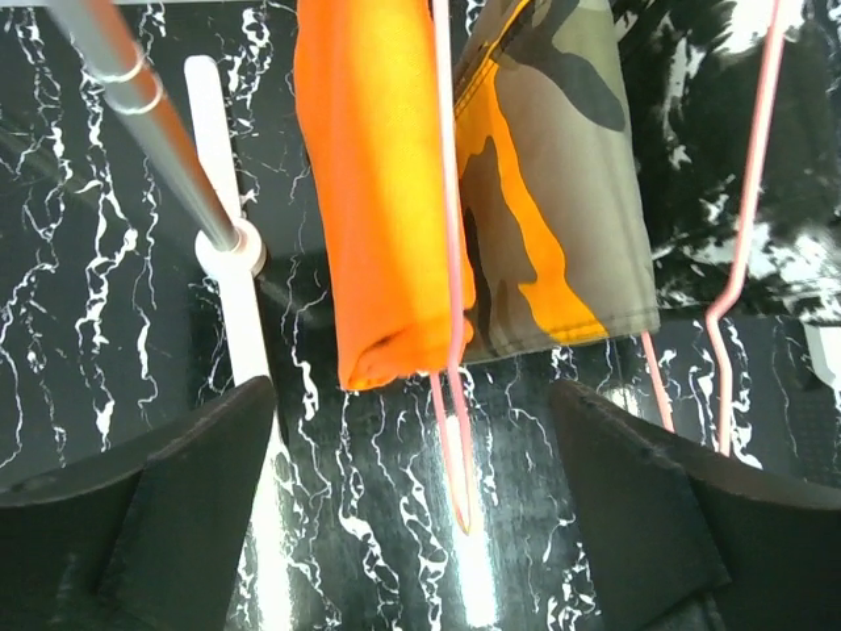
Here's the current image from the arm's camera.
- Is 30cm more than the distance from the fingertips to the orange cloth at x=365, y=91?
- yes
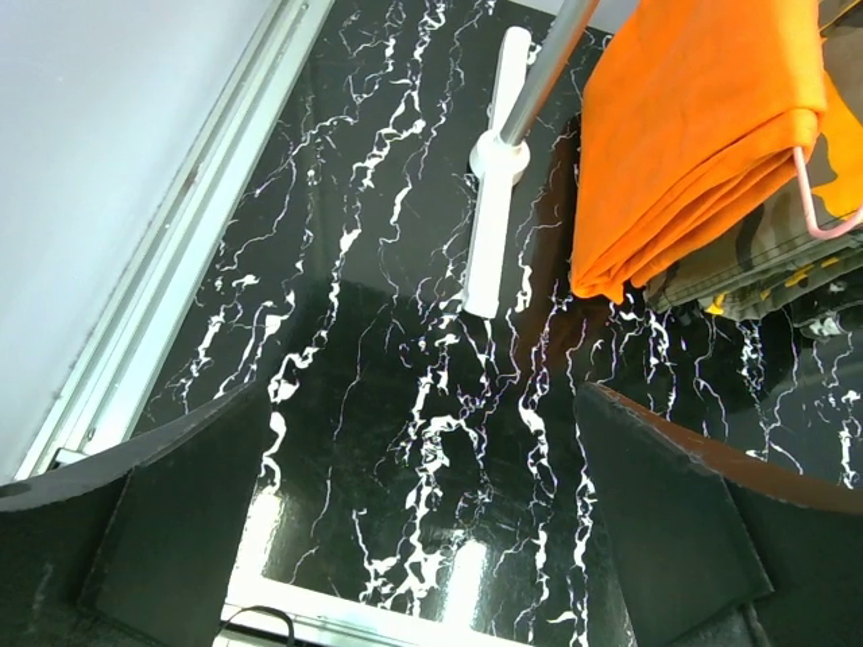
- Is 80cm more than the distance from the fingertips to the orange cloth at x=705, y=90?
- yes
